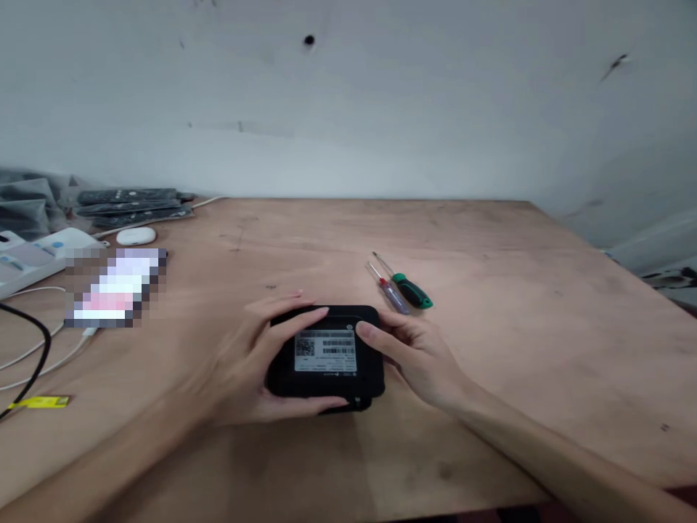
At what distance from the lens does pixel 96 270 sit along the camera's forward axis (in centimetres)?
25.7

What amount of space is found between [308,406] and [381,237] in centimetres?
37.4

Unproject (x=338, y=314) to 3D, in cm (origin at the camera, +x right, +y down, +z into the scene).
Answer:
(-1.1, 6.9, 22.8)

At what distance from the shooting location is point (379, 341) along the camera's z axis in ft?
0.691

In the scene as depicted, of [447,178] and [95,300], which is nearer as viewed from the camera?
[95,300]

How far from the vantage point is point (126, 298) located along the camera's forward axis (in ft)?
0.955

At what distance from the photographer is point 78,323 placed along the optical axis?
0.800 feet

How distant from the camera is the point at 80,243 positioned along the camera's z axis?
0.964 feet

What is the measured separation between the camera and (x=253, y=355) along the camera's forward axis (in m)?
0.172

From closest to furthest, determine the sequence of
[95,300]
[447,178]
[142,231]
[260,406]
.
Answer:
[260,406]
[95,300]
[142,231]
[447,178]

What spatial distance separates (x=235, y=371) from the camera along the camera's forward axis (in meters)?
0.170

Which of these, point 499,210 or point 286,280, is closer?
point 286,280

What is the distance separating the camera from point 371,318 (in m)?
0.233

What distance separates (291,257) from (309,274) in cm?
5.5

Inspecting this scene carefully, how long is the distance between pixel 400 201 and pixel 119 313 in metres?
0.631

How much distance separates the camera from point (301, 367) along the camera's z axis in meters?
0.205

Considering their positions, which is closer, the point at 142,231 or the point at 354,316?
the point at 354,316

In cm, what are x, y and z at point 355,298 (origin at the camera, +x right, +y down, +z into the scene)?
(0.9, 7.6, 36.4)

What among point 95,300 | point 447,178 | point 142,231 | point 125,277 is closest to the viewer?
point 95,300

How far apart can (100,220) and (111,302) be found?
0.720 feet

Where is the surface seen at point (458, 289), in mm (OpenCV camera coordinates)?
(176, 61, 417)

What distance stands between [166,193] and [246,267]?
27.4 cm

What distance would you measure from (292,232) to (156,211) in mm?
268
